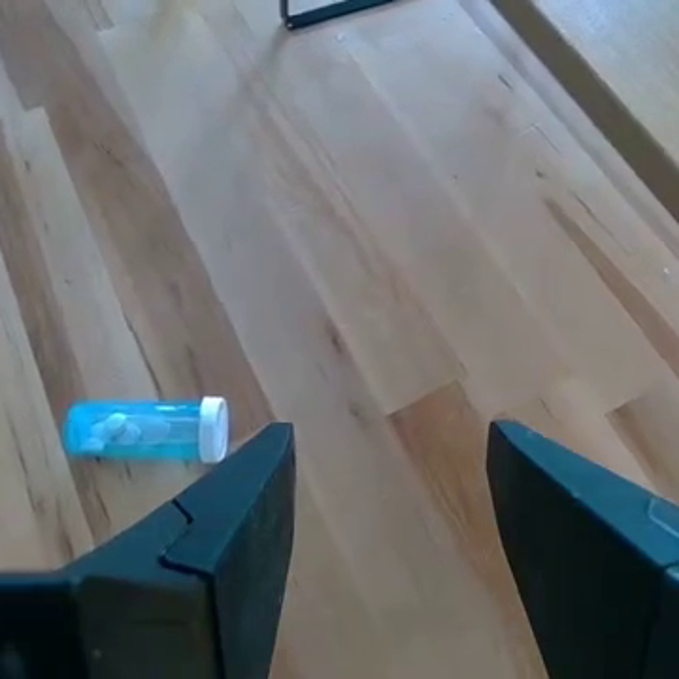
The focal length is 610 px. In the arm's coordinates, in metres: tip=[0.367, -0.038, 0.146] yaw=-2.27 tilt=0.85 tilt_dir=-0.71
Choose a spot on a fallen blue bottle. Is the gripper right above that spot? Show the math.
Fallen blue bottle: at (148, 429)
Spot straight below the gripper: (365, 566)
Error right in the picture ≈ -0.089 m
Error up in the picture ≈ 0.050 m
Picture right, in the arm's axes = (cos(yaw), sin(yaw)) = (cos(-2.27), sin(-2.27)) = (-0.644, -0.765)
Picture up, in the arm's axes = (-sin(yaw), cos(yaw)) = (0.765, -0.644)
Move = error right · picture right + error up · picture up = -0.089 · (-0.644, -0.765) + 0.050 · (0.765, -0.644) = (0.096, 0.036) m
Goal = tip + move = (0.367, -0.038) + (0.096, 0.036) = (0.463, -0.002) m
Distance to move = √(0.096² + 0.036²) = 0.103 m
Lined up (within 0.02 m)? 0.103 ≥ 0.02, so no
